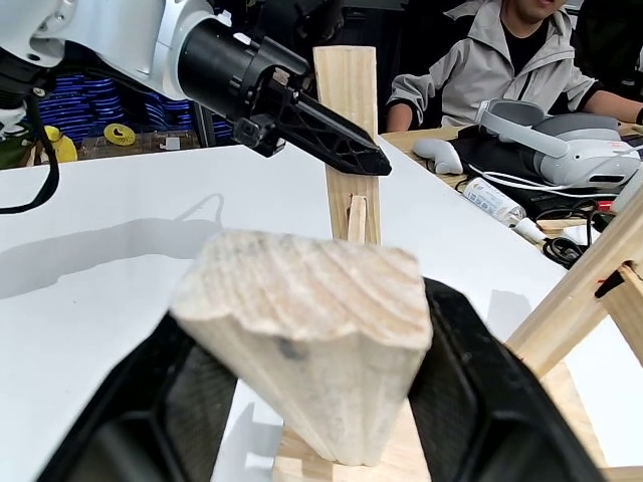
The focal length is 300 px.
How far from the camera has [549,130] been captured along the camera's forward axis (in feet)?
1.648

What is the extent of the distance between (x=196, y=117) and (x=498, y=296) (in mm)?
1371

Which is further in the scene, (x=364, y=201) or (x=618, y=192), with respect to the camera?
(x=618, y=192)

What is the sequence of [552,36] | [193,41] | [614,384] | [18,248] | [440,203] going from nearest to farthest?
[193,41] < [614,384] < [18,248] < [440,203] < [552,36]

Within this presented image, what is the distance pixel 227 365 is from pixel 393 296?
40 millimetres

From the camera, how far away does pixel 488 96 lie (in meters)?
0.971

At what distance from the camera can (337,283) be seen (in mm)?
61

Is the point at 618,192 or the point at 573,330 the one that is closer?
the point at 573,330

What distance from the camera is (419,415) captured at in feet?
0.236

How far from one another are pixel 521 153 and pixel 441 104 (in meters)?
0.558

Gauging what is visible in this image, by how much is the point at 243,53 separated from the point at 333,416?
18.6cm

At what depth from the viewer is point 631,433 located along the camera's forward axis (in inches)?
9.68

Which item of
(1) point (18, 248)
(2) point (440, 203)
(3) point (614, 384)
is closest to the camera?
(3) point (614, 384)

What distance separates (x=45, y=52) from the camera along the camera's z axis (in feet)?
0.558

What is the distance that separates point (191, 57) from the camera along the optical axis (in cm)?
17.1

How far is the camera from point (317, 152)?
0.616 feet

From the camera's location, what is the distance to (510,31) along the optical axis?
0.892m

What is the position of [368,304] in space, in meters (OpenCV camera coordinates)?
(0.009, 0.009, 0.059)

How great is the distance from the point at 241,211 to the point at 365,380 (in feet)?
1.323

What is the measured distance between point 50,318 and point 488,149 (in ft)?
2.366

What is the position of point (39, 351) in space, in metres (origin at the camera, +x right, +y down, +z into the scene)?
(-0.251, 0.083, 0.270)

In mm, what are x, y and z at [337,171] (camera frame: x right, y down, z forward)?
(10, -57, 198)
